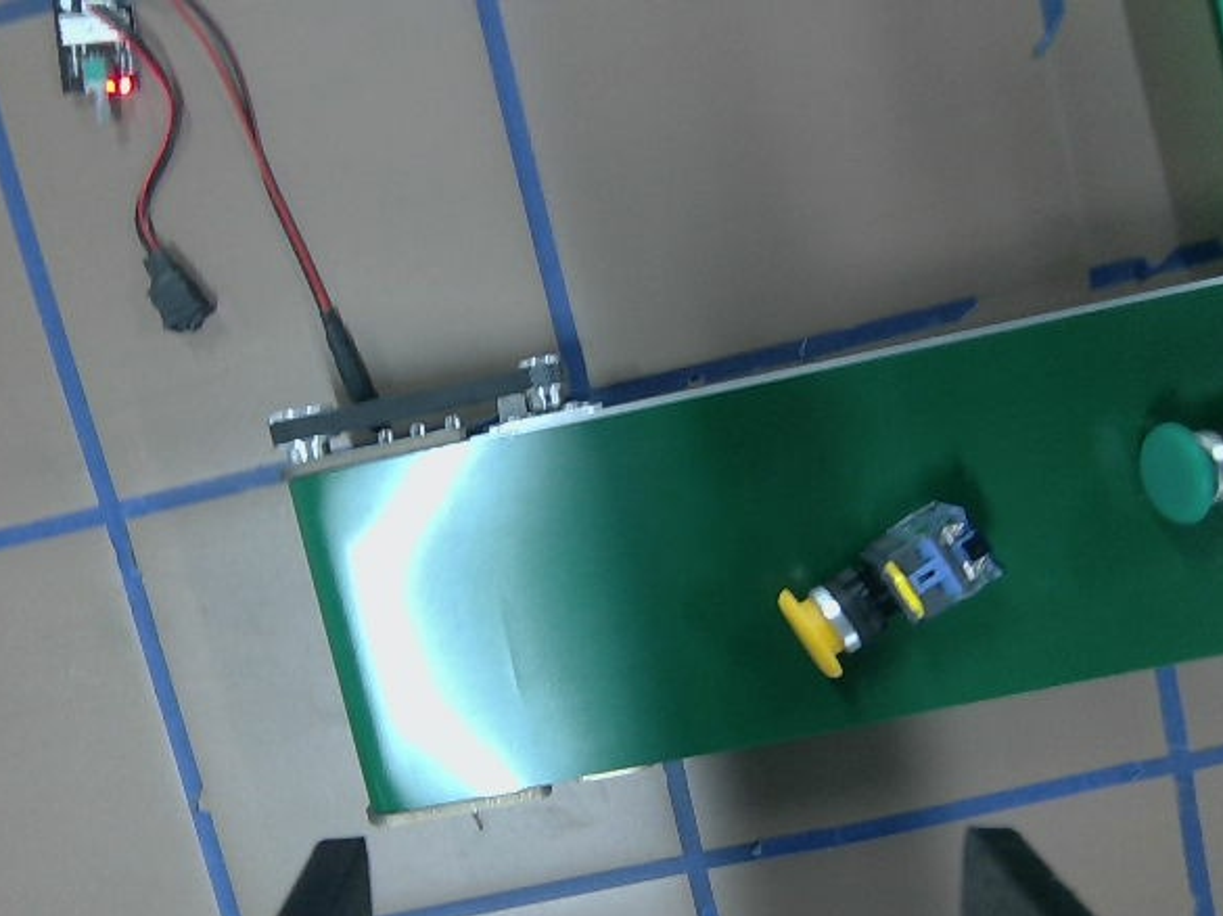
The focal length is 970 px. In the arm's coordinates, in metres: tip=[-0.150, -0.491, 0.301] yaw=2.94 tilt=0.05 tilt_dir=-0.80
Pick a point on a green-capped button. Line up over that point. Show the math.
Green-capped button: at (1178, 471)
Spot straight below the gripper: (639, 595)
Gap right in the picture ~ 0.205 m
Gap up in the picture ~ 0.048 m
Picture right, in the arm's axes = (cos(yaw), sin(yaw)) = (cos(2.94), sin(2.94)) = (-0.980, 0.200)
Picture up, in the arm's axes = (-sin(yaw), cos(yaw)) = (-0.200, -0.980)
Move = gap right * picture right + gap up * picture up = 0.205 * (-0.980, 0.200) + 0.048 * (-0.200, -0.980) = (-0.210, -0.006) m
Goal = tip + move = (-0.150, -0.491) + (-0.210, -0.006) = (-0.360, -0.497) m
Length of the move = sqrt((-0.210)**2 + (-0.006)**2) = 0.210 m
Lined up to begin with (within 0.02 m)? 0.210 >= 0.02, so no
